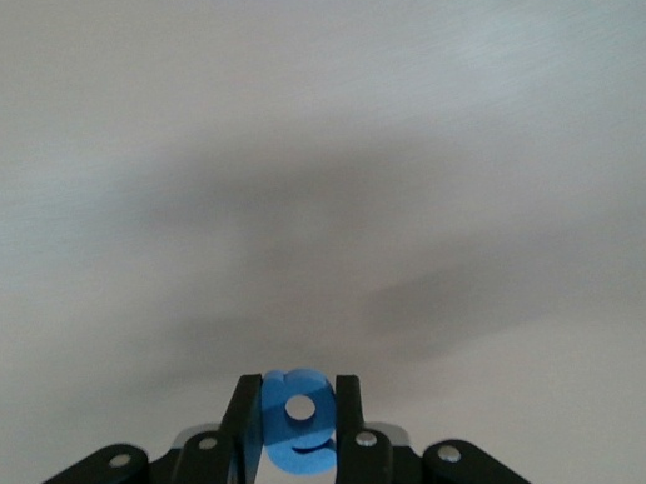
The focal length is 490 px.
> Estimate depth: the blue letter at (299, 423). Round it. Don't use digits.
fifteen centimetres
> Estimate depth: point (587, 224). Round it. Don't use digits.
nineteen centimetres
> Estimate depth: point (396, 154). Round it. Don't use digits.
nineteen centimetres
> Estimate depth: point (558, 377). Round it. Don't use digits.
twenty-one centimetres
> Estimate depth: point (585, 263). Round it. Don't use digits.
nineteen centimetres
